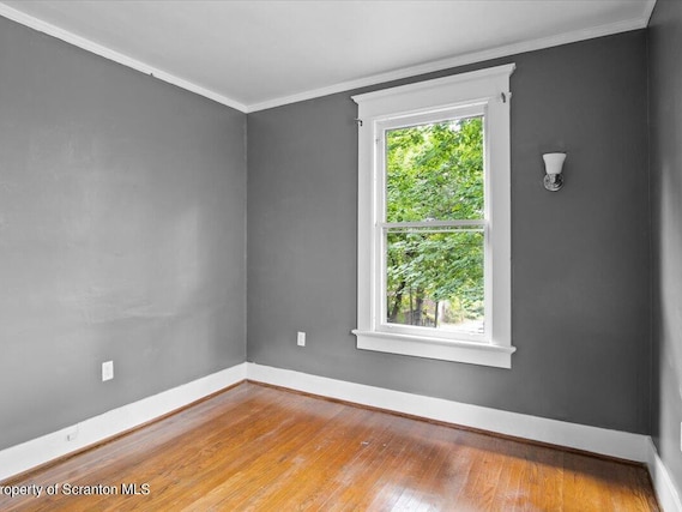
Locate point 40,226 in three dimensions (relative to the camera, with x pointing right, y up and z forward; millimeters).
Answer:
(-1744, 174, 2399)

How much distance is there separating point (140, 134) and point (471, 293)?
103 inches

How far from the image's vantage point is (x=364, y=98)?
3359mm

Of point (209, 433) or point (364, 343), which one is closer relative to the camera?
point (209, 433)

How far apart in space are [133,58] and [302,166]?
4.86 ft

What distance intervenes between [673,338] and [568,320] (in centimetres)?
66

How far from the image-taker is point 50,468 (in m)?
2.37

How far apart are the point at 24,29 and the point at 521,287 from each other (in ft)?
11.0

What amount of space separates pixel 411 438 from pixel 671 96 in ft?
7.73

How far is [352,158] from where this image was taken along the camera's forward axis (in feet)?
11.3

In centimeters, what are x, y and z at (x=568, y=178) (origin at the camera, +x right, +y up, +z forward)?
(141, 48, 270)

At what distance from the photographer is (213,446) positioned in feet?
8.73

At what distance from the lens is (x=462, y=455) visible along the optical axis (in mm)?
2616

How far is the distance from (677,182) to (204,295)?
124 inches

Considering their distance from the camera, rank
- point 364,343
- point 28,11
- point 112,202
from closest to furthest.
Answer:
point 28,11 → point 112,202 → point 364,343

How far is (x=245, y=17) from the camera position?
2.42 metres

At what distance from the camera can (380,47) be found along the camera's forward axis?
2.82 m

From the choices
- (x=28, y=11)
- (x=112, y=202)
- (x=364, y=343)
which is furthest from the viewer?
(x=364, y=343)

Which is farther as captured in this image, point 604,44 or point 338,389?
point 338,389

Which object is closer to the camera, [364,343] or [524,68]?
[524,68]

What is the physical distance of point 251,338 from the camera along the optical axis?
12.9 ft

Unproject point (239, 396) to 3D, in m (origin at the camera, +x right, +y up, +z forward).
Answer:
(-0.86, -1.18, 3.56)

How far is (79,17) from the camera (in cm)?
237
